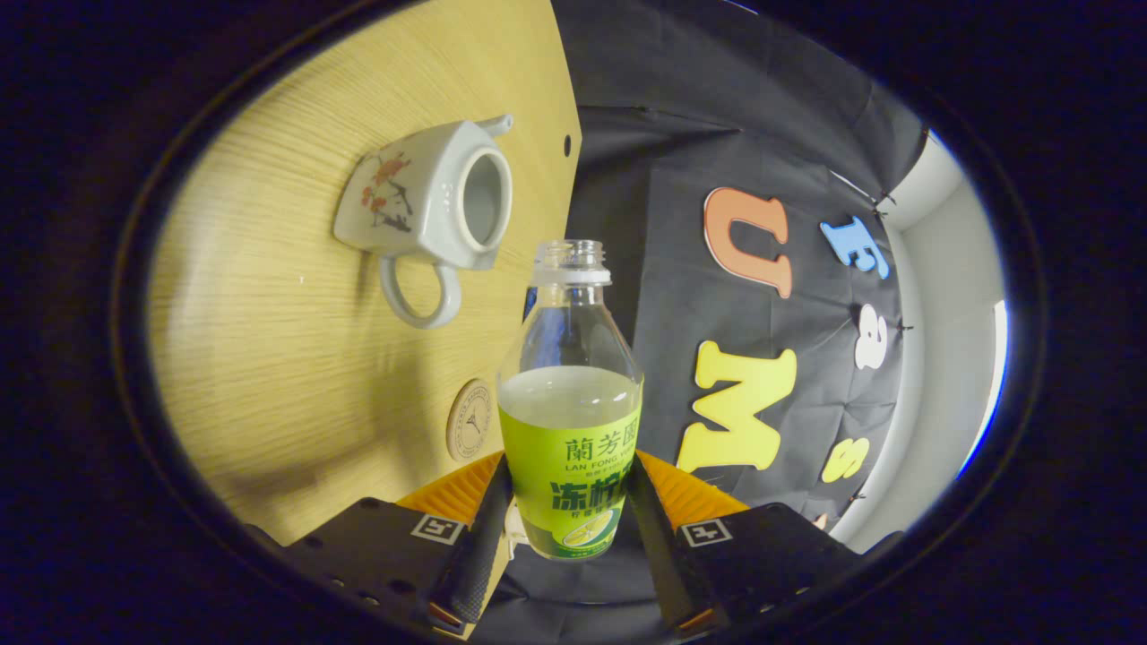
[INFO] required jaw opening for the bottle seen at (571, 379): 6 centimeters
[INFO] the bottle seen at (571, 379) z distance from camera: 11 centimeters
